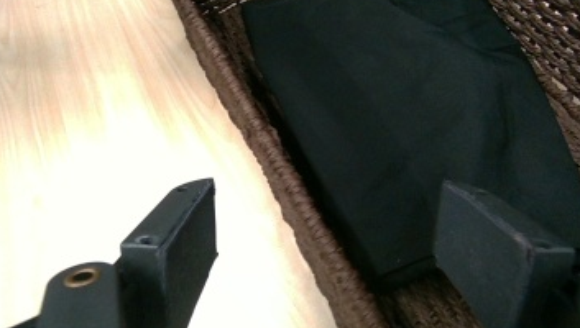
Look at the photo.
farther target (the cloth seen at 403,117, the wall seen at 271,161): cloth
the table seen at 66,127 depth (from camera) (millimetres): 331
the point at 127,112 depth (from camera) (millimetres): 334
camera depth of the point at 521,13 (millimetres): 304
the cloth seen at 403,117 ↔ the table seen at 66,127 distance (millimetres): 297
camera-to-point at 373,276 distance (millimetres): 213
